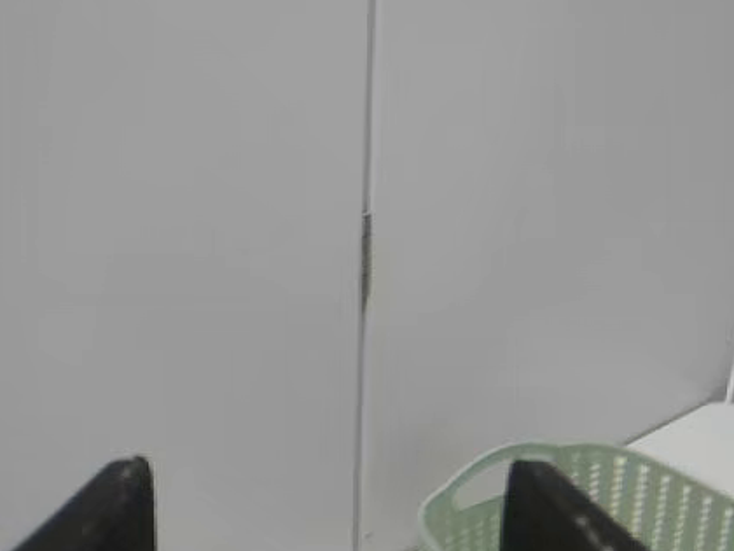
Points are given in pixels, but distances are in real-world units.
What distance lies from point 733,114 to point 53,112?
1.584 feet

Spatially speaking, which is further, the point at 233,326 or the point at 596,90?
the point at 596,90

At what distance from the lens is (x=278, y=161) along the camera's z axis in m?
0.370

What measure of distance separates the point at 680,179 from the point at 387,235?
26.4 cm

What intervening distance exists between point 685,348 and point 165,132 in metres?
0.485

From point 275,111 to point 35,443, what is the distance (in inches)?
6.56

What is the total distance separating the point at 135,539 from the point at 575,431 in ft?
1.753

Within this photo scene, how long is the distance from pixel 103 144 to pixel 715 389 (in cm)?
58.3

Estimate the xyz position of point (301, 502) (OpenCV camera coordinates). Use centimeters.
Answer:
(-3.4, 11.8, 44.4)

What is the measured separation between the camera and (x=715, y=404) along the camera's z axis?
71.5cm

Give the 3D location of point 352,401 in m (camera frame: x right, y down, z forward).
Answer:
(-0.008, 0.066, 0.447)

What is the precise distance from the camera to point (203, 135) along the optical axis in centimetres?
34.2

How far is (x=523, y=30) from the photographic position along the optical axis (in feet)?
1.477

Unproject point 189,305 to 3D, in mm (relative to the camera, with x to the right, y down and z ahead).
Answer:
(-75, 13, 361)

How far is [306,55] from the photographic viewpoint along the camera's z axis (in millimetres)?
365

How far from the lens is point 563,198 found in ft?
1.693

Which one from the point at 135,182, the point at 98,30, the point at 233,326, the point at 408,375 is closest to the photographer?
the point at 98,30

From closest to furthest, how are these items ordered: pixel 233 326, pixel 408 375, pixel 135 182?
pixel 135 182, pixel 233 326, pixel 408 375

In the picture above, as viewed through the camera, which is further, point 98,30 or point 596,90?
point 596,90

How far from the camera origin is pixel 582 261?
0.548 m

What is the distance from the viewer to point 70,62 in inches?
11.72

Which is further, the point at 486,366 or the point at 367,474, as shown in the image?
the point at 486,366

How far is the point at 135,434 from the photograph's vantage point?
362 mm
